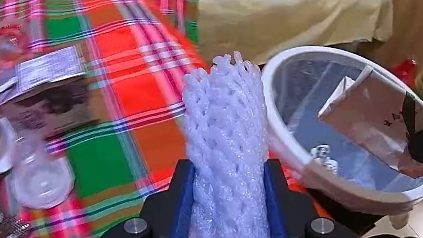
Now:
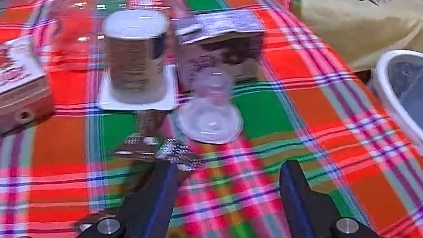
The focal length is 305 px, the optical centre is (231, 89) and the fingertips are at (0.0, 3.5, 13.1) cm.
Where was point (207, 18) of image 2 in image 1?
[25, 67]
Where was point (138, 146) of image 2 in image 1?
out of view
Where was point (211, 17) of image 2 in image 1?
[30, 65]
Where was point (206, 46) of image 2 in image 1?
[22, 102]
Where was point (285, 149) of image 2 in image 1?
[118, 208]
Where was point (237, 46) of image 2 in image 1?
[54, 97]
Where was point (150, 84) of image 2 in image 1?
out of view
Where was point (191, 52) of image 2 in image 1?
[10, 111]
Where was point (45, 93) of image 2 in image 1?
out of view
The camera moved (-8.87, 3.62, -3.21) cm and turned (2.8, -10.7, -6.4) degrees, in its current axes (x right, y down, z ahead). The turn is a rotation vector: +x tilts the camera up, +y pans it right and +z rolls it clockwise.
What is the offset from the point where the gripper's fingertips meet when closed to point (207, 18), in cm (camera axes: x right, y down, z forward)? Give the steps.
Match in image 1: (25, 67)
Lens distortion: too large to triangulate
Depth by eye ≈ 23.6 cm
Right of the camera = (x - centre x) * depth / focal length = (207 - 231) * 23.6 / 305 = -1.9 cm
Down from the camera = (y - centre y) * depth / focal length = (18 - 89) * 23.6 / 305 = -5.5 cm
From the fingertips = (right, down, depth) - fingertips = (-1.9, -5.5, 23.6) - (0.0, 3.5, 13.1) = (-1.9, -9.0, 10.5) cm
Is that point where the fingertips would close? no
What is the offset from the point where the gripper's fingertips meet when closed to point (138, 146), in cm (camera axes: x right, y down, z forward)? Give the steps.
Match in image 1: out of view, so can't triangulate
Depth by eye ≈ 16.2 cm
Right of the camera ≈ -5.2 cm
Down from the camera ≈ 3.2 cm
From the fingertips = (right, down, depth) - fingertips = (-5.2, 3.2, 16.2) - (0.0, 3.5, 13.1) = (-5.2, -0.3, 3.1) cm
Is that point where the fingertips would close? no
